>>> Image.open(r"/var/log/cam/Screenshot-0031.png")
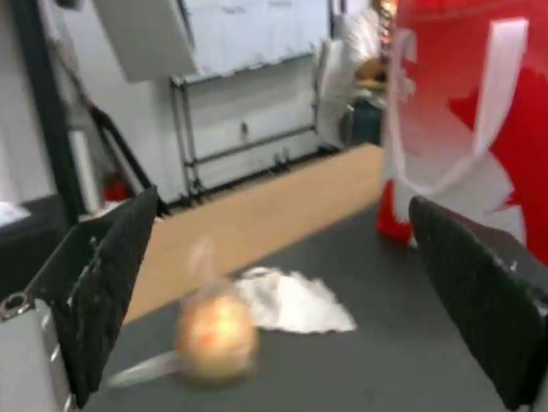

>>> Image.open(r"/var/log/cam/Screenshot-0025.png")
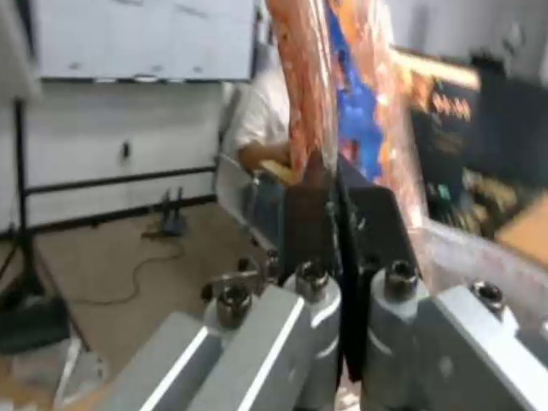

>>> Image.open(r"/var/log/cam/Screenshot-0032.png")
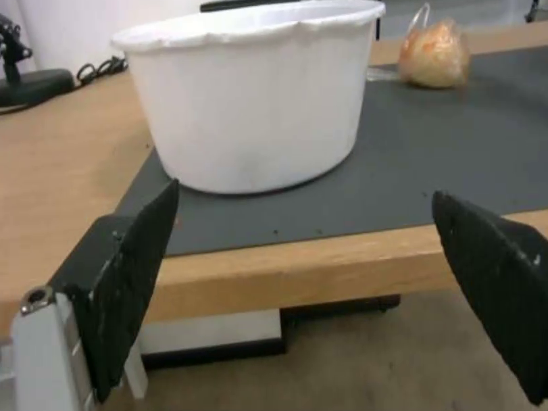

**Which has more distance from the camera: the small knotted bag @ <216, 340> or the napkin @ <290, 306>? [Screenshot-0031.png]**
The farther one is the napkin.

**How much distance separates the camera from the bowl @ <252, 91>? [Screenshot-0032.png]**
It's roughly 21.4 centimetres from the lens.

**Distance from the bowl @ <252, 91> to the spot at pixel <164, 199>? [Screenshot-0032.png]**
About 11.3 centimetres apart.

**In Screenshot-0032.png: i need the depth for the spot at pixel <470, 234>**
Looks like 10.0 centimetres.

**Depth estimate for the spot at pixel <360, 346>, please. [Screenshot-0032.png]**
I'd estimate 115.4 centimetres.

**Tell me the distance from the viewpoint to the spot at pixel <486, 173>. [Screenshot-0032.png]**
24.7 centimetres or so.

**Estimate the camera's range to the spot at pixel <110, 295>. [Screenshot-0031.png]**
Approximately 9.2 centimetres.

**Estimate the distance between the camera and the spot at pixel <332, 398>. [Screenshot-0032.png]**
102.8 centimetres, roughly.

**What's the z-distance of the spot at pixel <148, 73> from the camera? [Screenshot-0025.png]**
Close to 267.6 centimetres.

